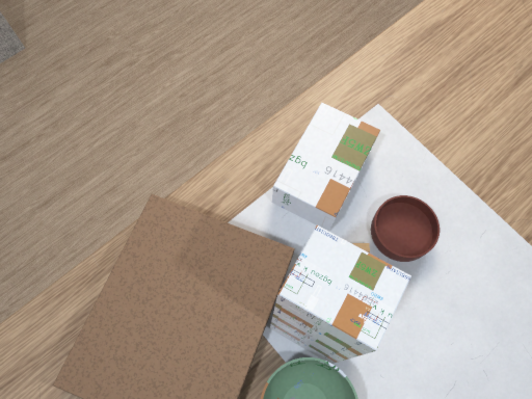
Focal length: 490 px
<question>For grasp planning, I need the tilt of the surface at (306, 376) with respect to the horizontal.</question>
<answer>49 degrees.</answer>
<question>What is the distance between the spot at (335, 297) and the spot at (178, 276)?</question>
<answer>22 cm.</answer>
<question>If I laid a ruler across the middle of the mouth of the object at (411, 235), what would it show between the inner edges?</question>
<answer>7 cm.</answer>
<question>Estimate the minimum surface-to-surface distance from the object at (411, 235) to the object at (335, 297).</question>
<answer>8 cm.</answer>
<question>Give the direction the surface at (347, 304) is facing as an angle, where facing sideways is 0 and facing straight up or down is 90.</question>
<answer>90 degrees.</answer>
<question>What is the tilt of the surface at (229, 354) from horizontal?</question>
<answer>0 degrees.</answer>
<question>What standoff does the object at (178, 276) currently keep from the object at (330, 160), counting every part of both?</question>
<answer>5 cm.</answer>
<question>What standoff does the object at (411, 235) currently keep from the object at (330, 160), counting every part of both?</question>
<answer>4 cm.</answer>
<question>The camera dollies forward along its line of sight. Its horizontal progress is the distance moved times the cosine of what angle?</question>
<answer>69 degrees.</answer>
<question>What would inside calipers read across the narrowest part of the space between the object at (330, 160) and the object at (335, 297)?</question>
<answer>7 cm.</answer>
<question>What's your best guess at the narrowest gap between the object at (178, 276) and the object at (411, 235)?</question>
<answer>9 cm.</answer>
